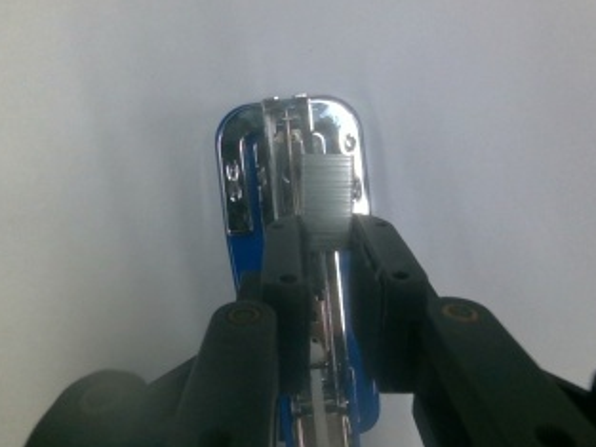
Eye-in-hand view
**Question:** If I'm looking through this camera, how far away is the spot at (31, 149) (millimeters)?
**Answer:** 166

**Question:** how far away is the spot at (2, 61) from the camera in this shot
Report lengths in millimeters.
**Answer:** 165

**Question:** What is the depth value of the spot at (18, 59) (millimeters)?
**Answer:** 165

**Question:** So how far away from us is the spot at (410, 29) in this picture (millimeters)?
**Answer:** 164

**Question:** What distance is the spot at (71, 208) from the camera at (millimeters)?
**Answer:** 168

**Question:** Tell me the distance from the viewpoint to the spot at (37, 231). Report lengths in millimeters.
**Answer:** 168

